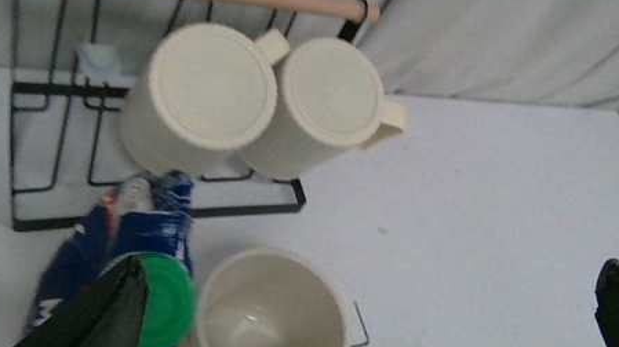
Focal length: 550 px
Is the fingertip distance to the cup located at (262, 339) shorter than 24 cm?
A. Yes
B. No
B. No
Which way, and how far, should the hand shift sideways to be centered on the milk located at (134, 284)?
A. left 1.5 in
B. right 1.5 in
A. left 1.5 in
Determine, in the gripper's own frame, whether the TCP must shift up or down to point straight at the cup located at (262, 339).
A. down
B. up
A. down
